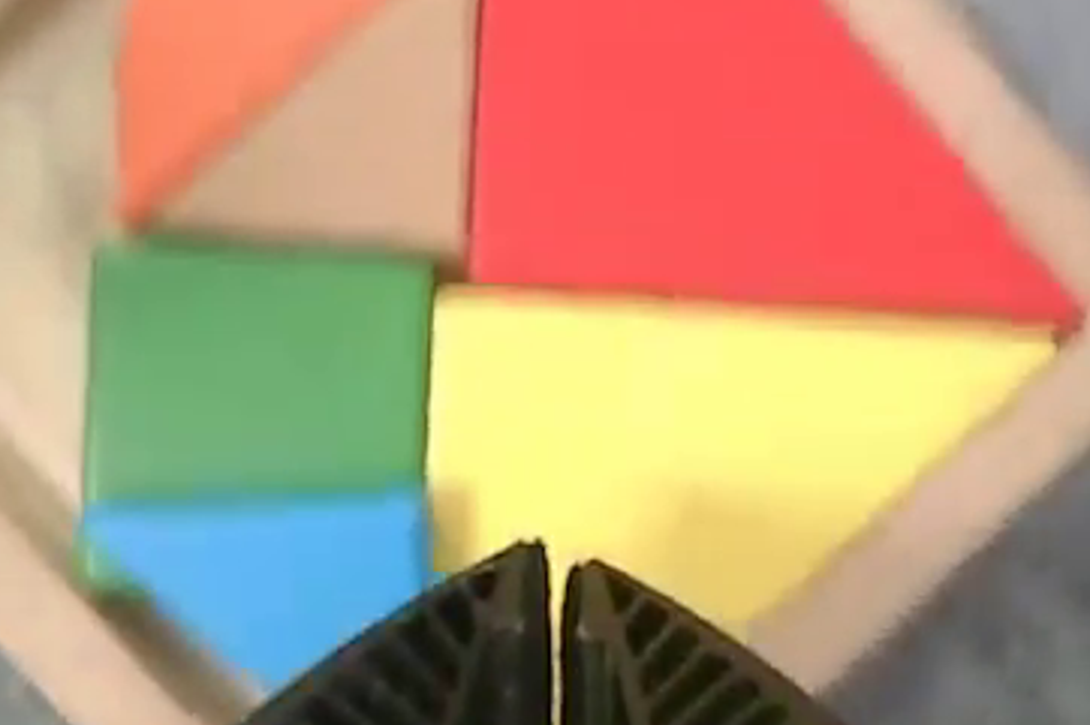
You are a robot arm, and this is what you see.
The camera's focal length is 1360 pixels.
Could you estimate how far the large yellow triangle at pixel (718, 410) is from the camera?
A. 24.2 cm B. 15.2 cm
B.

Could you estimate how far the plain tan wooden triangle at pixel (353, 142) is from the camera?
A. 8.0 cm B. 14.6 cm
B.

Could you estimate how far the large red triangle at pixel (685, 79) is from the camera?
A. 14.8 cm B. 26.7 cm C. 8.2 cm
A.

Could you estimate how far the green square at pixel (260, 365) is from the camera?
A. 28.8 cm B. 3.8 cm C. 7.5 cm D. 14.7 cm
D.

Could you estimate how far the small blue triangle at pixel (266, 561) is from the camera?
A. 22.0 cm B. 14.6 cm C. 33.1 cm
B.

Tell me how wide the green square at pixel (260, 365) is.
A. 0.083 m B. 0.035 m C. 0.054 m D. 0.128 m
B.

